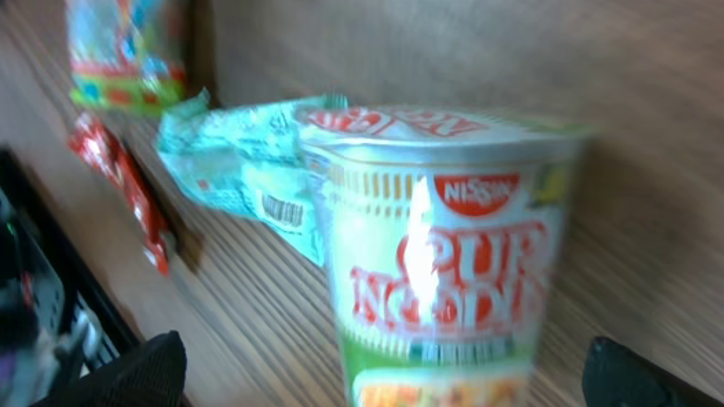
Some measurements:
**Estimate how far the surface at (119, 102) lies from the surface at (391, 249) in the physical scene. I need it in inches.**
About 11.1 in.

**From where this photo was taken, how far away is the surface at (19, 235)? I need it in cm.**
About 43.6 cm.

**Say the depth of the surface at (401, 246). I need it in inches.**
About 4.7 in.

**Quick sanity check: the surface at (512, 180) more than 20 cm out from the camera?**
No.

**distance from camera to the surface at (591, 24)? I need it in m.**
About 0.162 m.

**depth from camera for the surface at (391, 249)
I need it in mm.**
About 121 mm.

